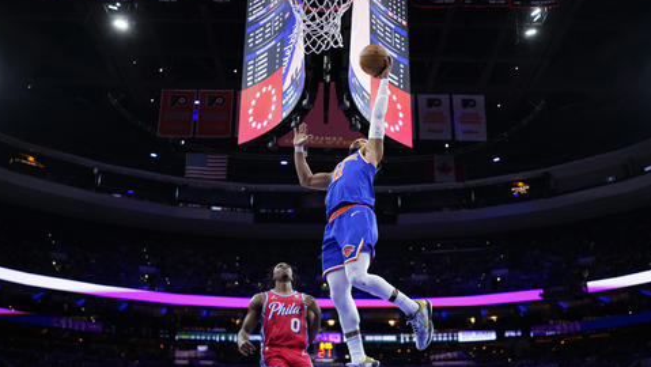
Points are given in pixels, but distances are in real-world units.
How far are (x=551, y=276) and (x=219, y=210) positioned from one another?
15.7 metres

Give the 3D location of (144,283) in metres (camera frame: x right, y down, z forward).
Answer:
(-8.15, 4.51, 27.20)

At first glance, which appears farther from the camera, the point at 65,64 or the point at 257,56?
the point at 65,64

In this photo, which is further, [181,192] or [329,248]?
[181,192]

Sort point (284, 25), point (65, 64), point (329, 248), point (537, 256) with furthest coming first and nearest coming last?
point (537, 256), point (65, 64), point (284, 25), point (329, 248)

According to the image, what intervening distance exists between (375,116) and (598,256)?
25435 millimetres

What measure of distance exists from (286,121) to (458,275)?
21.5 metres

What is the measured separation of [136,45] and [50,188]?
1061 cm

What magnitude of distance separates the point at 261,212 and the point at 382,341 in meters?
8.57

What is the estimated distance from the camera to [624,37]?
18.1 meters

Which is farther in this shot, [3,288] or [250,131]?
[3,288]

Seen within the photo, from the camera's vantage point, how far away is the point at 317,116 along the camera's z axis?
1467 cm

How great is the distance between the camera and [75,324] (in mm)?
26030

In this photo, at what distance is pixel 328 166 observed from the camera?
28.9 m

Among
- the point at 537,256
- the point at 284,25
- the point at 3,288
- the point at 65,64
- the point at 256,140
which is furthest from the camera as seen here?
the point at 537,256

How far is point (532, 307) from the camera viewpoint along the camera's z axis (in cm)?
2760

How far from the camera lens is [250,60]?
10184 millimetres

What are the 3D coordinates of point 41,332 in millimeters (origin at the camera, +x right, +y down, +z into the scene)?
(-12243, 6422, 25994)

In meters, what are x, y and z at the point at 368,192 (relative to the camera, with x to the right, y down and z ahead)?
(0.37, 0.08, 5.13)

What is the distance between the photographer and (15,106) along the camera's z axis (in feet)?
79.0

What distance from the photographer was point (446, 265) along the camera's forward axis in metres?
30.2

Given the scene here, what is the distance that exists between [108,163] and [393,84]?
69.8 ft

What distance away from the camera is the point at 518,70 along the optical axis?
19.0m
